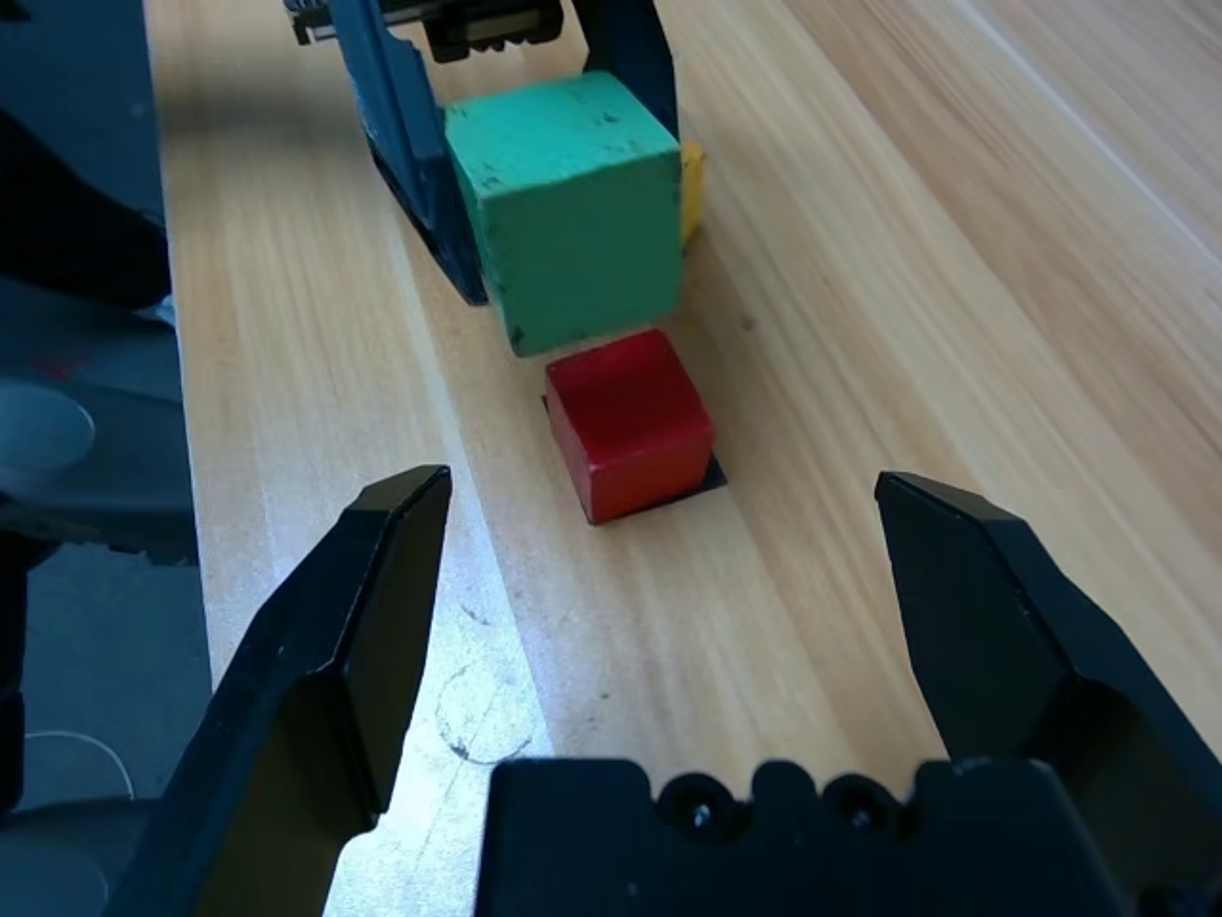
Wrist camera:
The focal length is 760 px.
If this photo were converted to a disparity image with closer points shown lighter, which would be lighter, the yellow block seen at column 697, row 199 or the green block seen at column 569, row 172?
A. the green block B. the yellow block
A. the green block
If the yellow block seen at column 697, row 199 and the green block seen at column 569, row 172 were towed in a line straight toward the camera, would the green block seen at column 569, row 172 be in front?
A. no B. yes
B. yes
